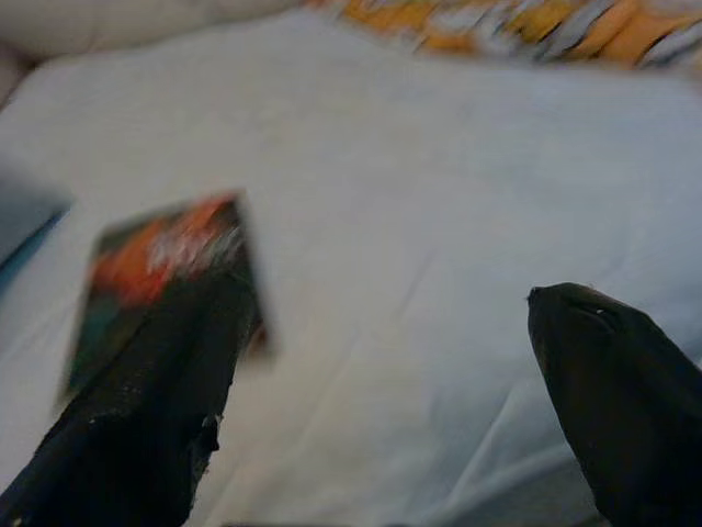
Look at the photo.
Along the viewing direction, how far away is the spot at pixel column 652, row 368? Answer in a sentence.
From the viewpoint of this photo, the spot at pixel column 652, row 368 is 6.6cm away.

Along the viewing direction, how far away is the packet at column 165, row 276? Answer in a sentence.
From the viewpoint of this photo, the packet at column 165, row 276 is 36.7cm away.

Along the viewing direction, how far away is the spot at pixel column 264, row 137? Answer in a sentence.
From the viewpoint of this photo, the spot at pixel column 264, row 137 is 57.5cm away.

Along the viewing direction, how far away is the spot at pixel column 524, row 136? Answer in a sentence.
From the viewpoint of this photo, the spot at pixel column 524, row 136 is 51.4cm away.

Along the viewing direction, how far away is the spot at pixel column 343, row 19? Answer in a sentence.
From the viewpoint of this photo, the spot at pixel column 343, row 19 is 97.0cm away.

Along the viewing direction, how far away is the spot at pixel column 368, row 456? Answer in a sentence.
From the viewpoint of this photo, the spot at pixel column 368, row 456 is 27.7cm away.

